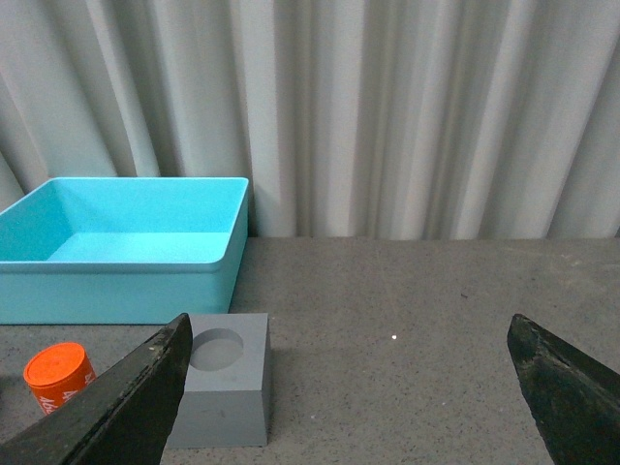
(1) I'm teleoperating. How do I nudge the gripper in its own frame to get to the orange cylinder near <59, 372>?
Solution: left by 20.0 centimetres; down by 16.5 centimetres; forward by 12.4 centimetres
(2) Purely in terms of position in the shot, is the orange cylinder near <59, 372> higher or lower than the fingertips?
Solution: lower
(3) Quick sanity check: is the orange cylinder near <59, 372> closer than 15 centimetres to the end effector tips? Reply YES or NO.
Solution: NO
